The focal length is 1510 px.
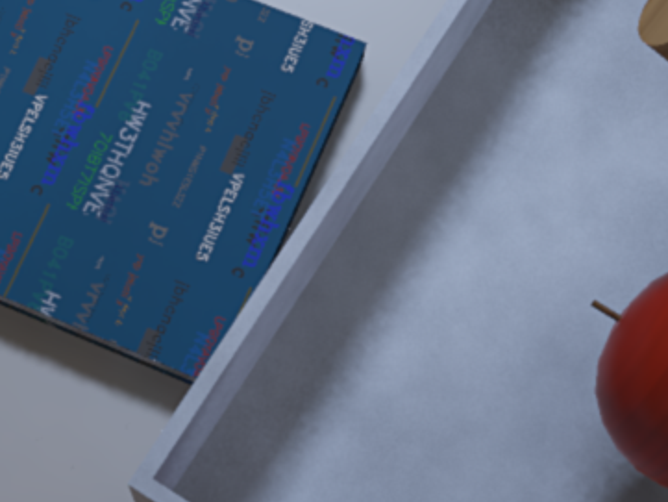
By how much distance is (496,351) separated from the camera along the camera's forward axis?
57.9 centimetres

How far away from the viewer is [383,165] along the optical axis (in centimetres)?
59.7

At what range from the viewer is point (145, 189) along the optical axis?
575 mm

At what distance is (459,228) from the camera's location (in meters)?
0.593

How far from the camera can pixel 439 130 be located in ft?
1.983

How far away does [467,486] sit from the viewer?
56.2cm

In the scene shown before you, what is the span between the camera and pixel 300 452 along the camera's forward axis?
561 mm

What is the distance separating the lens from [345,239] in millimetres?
588
